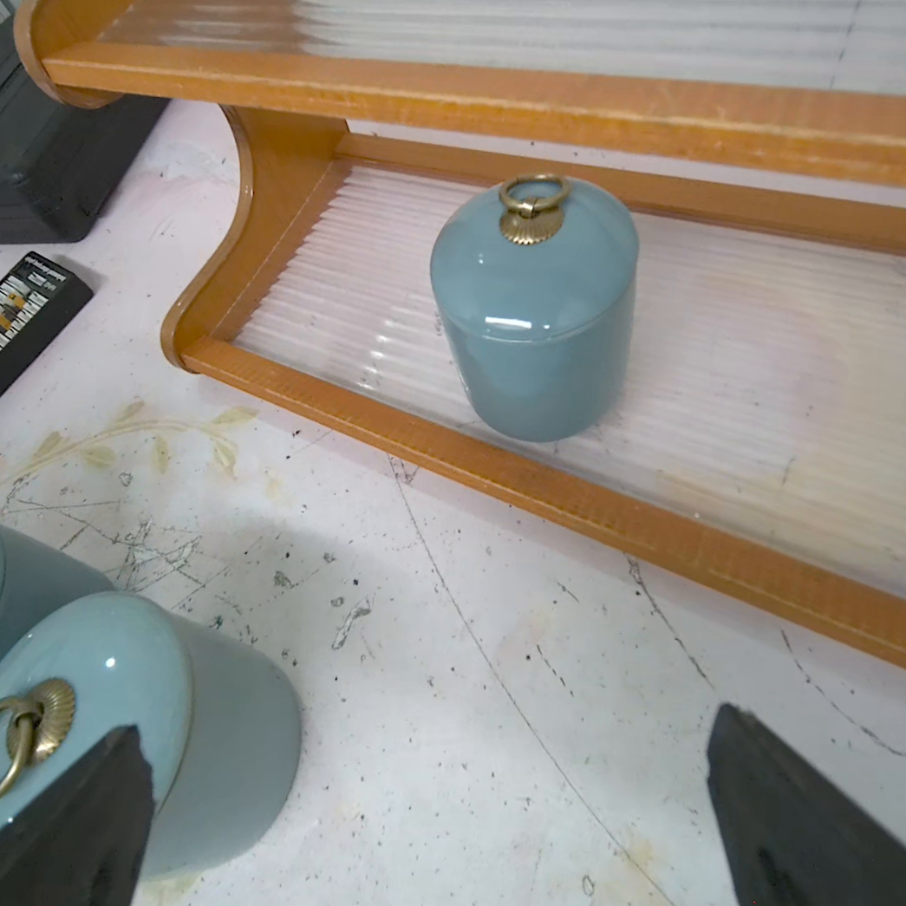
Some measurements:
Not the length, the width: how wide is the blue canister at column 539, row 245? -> 70 mm
